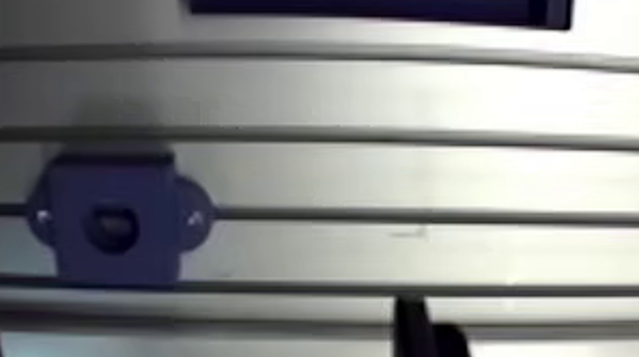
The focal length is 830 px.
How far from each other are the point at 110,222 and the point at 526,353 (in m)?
0.277

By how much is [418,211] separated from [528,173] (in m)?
0.071

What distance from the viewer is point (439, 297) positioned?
520 millimetres

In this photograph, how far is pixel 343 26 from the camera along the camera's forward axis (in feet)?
1.527

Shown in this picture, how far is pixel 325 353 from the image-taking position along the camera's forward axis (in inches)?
20.57

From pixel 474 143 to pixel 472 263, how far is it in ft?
0.254

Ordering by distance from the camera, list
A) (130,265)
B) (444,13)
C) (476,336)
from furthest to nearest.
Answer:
(476,336), (130,265), (444,13)

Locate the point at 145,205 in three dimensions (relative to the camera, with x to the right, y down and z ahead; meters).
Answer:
(-0.102, 0.015, 0.476)

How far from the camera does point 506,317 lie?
521 millimetres

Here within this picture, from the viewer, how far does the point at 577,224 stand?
50.5 centimetres

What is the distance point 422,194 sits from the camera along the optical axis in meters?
0.497

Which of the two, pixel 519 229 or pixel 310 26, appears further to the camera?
pixel 519 229

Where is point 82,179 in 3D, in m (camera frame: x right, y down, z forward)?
(-0.139, 0.000, 0.471)

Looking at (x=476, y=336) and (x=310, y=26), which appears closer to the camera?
(x=310, y=26)

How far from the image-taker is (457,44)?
1.543ft

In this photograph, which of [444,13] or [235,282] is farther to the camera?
[235,282]

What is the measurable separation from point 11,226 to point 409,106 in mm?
262

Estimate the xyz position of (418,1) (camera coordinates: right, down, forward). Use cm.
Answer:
(5.5, -10.0, 45.5)

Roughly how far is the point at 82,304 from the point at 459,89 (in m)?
0.277

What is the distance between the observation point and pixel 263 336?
0.521m

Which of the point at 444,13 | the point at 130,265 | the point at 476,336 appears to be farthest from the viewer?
the point at 476,336

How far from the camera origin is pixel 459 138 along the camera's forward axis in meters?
0.491

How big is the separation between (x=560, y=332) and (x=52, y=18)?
0.376 meters
